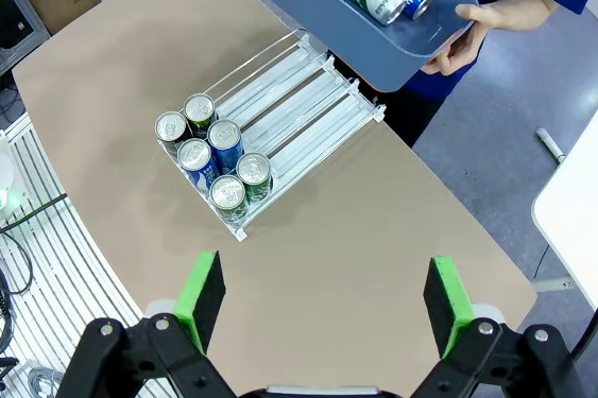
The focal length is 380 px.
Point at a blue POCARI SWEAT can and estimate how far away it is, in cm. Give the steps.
Position in the image: (194, 157)
Edges: (187, 172), (210, 155)
Size in the image = sqrt((210 - 187)^2 + (172 - 155)^2) = 29 px
Real size ≈ 4.4 cm
Depth = focal length * real size / size in the image = 380 * 4.4 / 29 = 57.7 cm
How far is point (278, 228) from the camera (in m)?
0.673
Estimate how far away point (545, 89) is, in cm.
203.0
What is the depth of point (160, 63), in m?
0.761
